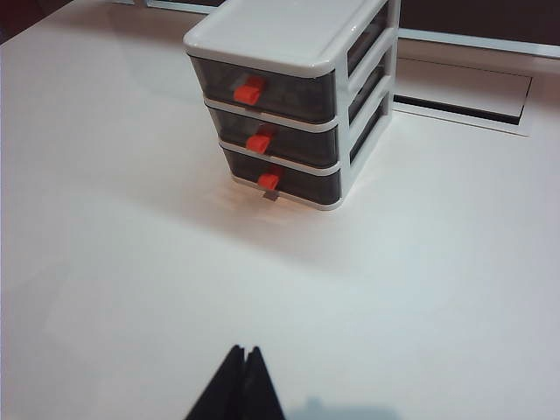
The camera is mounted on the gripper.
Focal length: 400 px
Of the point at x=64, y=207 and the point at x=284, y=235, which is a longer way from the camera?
the point at x=64, y=207
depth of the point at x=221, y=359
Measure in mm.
about 309 millimeters
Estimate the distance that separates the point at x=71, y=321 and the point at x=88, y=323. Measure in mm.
about 18 millimeters
